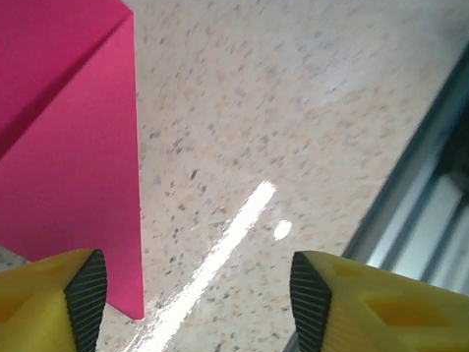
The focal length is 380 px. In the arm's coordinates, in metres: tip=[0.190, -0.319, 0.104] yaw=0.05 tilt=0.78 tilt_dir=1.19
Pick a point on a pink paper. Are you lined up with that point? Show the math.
Pink paper: pixel (8, 87)
Where the gripper would land if lowered straight down: (131, 245)
Gap right in the picture ≈ -0.050 m
Gap up in the picture ≈ 0.055 m
Picture right, in the arm's axes = (cos(yaw), sin(yaw)) = (cos(0.05), sin(0.05)) = (0.999, 0.050)
Picture up, in the arm's axes = (-sin(yaw), cos(yaw)) = (-0.050, 0.999)
Move = gap right × picture right + gap up × picture up = -0.050 × (0.999, 0.050) + 0.055 × (-0.050, 0.999) = (-0.053, 0.052) m
Goal = tip + move = (0.190, -0.319) + (-0.053, 0.052) = (0.137, -0.267) m
Length of the move = √((-0.053)² + 0.052²) = 0.074 m
Lined up (within 0.02 m)? 0.074 ≥ 0.02, so no
